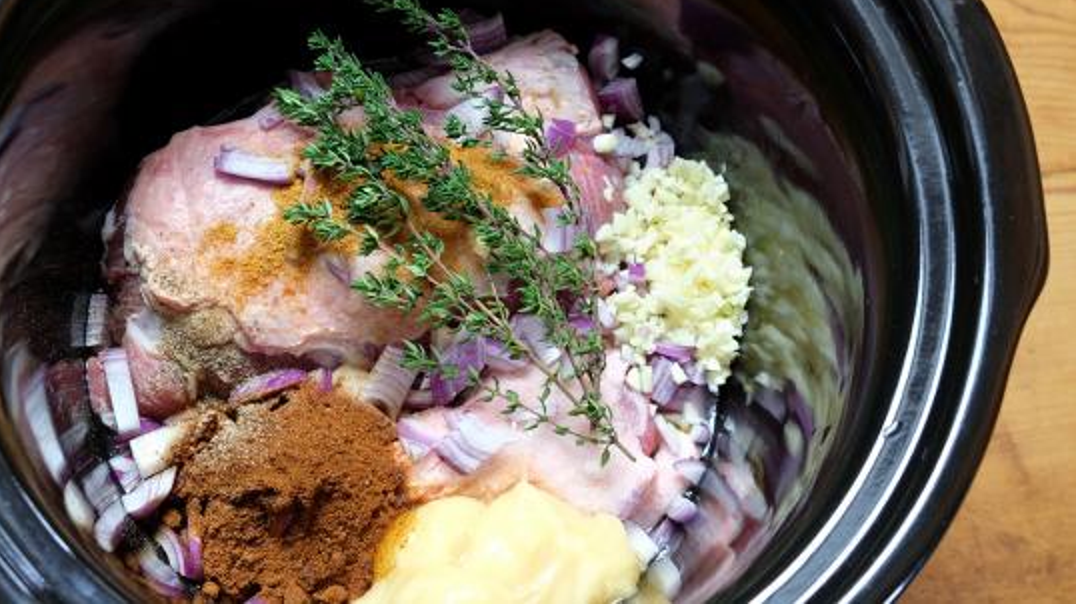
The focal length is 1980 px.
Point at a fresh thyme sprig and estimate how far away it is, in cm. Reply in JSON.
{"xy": [455, 203], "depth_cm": 48.4}
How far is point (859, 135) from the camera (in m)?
0.467
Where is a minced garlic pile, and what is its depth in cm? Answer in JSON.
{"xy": [679, 265], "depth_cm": 51.7}
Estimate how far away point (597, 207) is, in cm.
52.1
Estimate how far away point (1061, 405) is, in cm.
53.6
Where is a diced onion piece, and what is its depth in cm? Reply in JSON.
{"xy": [121, 391], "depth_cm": 51.4}
